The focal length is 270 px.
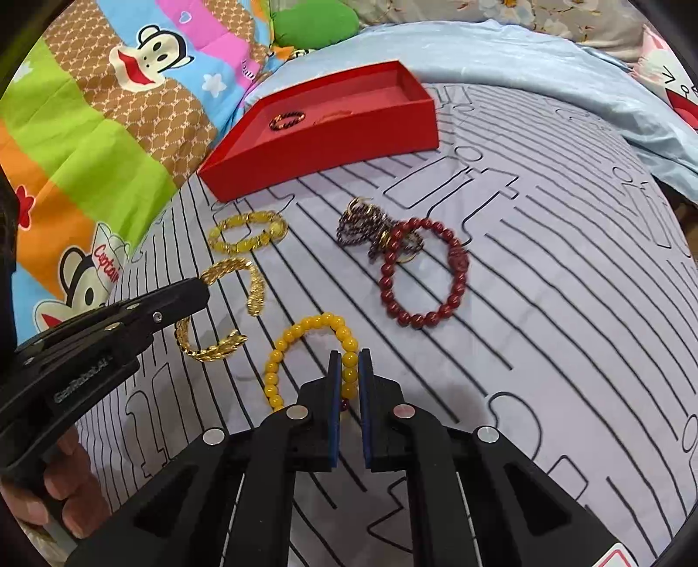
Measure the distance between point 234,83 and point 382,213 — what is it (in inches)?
21.65

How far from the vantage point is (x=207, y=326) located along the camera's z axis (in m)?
0.185

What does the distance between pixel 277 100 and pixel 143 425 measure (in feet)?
1.575

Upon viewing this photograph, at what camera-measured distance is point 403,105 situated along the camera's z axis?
0.177 m

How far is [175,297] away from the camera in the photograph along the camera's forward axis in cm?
11.6

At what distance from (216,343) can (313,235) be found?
4.25 inches

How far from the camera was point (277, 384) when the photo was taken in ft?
0.482

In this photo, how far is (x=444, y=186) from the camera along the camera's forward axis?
0.188 meters

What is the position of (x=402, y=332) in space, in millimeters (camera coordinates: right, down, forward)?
(28, 21, 143)

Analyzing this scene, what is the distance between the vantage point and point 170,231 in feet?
0.934

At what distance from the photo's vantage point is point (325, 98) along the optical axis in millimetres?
357

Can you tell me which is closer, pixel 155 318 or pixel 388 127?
pixel 155 318

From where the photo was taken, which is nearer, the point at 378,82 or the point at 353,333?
the point at 353,333

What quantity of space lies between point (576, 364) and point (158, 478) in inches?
6.94

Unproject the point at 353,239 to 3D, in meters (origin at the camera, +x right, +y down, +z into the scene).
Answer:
(0.002, -0.037, 0.184)

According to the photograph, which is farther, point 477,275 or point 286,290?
point 286,290

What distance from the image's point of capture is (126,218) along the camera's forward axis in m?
0.305
